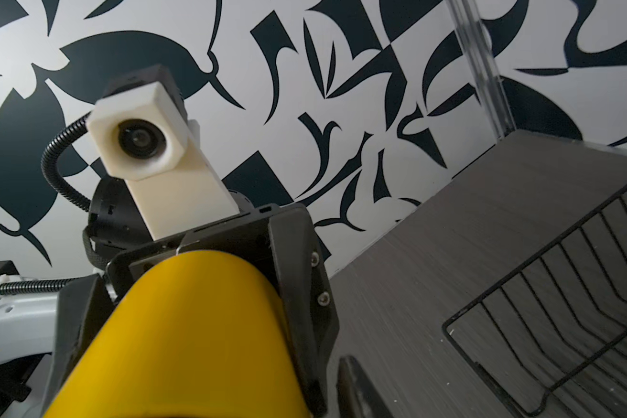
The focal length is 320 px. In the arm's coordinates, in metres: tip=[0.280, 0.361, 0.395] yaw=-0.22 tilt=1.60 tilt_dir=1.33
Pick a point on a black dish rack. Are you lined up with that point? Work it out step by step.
Black dish rack: pixel (574, 336)
Where the gripper would land, going straight down: (302, 387)
Offset right in the image ≈ 0.155 m
Offset up in the image ≈ 0.202 m
Image right, in the arm's axes = (cos(yaw), sin(yaw)) = (cos(-0.22), sin(-0.22)) = (0.976, -0.218)
Image up, in the arm's axes = (-sin(yaw), cos(yaw)) = (0.218, 0.976)
Move = offset right · image right + offset up · image up = 0.155 · (0.976, -0.218) + 0.202 · (0.218, 0.976) = (0.195, 0.163) m
Goal = tip + move = (0.280, 0.361) + (0.195, 0.163) = (0.475, 0.524) m
Distance to move = √(0.195² + 0.163²) = 0.254 m
Lined up (within 0.02 m)? 0.254 ≥ 0.02, so no
